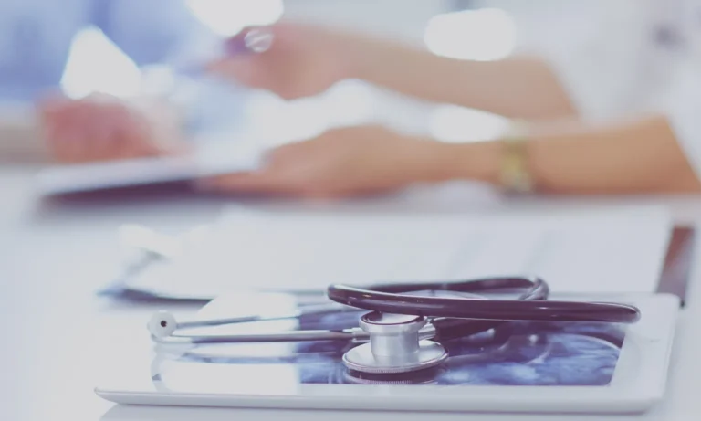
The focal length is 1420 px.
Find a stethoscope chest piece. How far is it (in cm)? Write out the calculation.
Location: (393, 346)
Edges: (343, 355), (441, 345)
Size in pixels = √((441 − 343)² + (355 − 345)²) = 99 px
Real size ≈ 4.0 cm
Distance = focal length × real size / size in pixels = 1420 × 4.0 / 99 = 57.4 cm
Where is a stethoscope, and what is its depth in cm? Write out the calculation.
Location: (411, 321)
Edges: (155, 339), (633, 306)
Size in pixels = √((633 − 155)² + (339 − 306)²) = 479 px
Real size ≈ 19.8 cm
Distance = focal length × real size / size in pixels = 1420 × 19.8 / 479 = 58.7 cm
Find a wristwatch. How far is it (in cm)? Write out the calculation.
Location: (516, 161)
Edges: (516, 121), (517, 193)
Size in pixels = √((517 − 516)² + (193 − 121)²) = 72 px
Real size ≈ 5.8 cm
Distance = focal length × real size / size in pixels = 1420 × 5.8 / 72 = 114.4 cm
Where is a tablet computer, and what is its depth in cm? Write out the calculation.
Location: (447, 385)
Edges: (96, 390), (666, 358)
Size in pixels = √((666 − 96)² + (390 − 358)²) = 571 px
Real size ≈ 23.3 cm
Distance = focal length × real size / size in pixels = 1420 × 23.3 / 571 = 57.9 cm
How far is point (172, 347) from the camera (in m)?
0.639
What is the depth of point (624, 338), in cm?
60.9
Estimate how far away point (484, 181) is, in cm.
116.9
